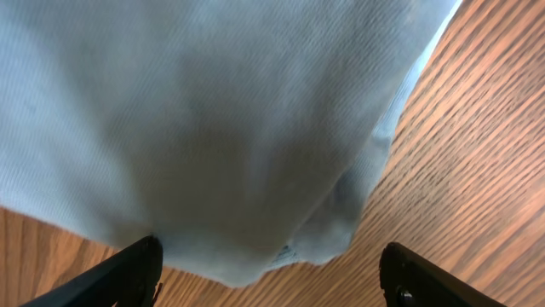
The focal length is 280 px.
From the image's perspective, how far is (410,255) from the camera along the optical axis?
3.13 inches

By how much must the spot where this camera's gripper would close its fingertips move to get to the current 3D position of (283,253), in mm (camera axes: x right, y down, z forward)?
(4, 1, 2)

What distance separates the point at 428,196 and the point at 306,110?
0.225 feet

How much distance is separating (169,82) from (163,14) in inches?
0.65

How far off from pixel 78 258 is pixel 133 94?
0.103 m

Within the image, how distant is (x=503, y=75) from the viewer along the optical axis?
0.286ft

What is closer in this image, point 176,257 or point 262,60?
point 262,60

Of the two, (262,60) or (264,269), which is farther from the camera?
(264,269)

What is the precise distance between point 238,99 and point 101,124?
0.040 meters

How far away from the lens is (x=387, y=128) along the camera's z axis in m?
0.085

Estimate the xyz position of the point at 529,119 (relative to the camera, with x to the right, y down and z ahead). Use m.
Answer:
(0.087, -0.012, 0.094)

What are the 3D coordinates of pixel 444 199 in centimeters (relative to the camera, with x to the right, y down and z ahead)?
(6.9, 1.8, 11.0)

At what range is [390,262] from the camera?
0.291 feet

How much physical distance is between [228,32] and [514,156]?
109 millimetres

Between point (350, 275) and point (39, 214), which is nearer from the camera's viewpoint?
point (39, 214)

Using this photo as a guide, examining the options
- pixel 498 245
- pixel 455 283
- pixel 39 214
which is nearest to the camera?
pixel 455 283

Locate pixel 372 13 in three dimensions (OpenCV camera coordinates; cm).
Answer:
(2.4, -3.4, 6.6)

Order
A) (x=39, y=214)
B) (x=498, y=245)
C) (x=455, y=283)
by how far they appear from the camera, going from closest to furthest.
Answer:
(x=455, y=283) < (x=39, y=214) < (x=498, y=245)

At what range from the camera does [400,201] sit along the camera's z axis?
11.0 cm

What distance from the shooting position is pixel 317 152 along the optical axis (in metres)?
0.080

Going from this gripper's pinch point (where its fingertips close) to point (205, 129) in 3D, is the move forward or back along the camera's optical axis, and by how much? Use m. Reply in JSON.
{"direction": "back", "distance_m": 0.017}

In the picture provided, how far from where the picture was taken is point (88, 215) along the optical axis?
8.7 cm

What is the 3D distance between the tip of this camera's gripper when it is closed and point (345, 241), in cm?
2.7

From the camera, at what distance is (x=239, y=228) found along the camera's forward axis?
9.0cm

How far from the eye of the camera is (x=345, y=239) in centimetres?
9.7

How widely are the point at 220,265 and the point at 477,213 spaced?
0.105 metres

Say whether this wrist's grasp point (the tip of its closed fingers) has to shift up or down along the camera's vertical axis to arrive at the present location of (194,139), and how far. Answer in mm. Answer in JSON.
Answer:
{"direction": "up", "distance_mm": 38}
